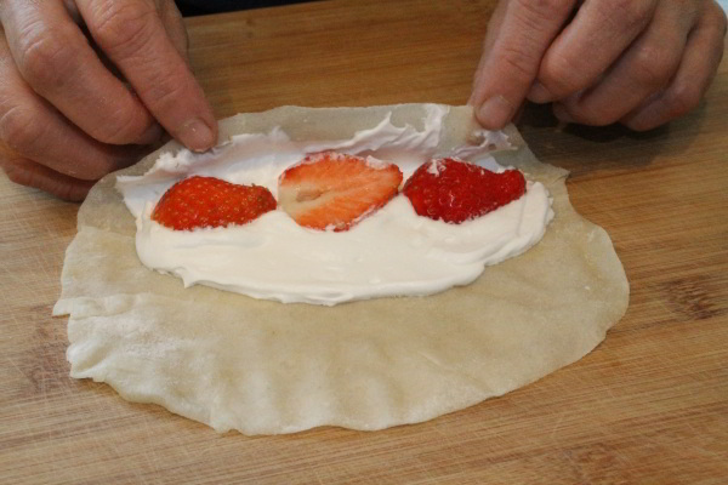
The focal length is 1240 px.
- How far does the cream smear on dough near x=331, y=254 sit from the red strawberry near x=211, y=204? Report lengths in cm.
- About 4.6 cm.
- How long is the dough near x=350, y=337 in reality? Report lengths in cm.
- About 18.5 cm.
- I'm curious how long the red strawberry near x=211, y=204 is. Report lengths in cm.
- About 4.3 cm.
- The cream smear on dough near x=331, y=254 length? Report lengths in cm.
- About 14.4 cm.
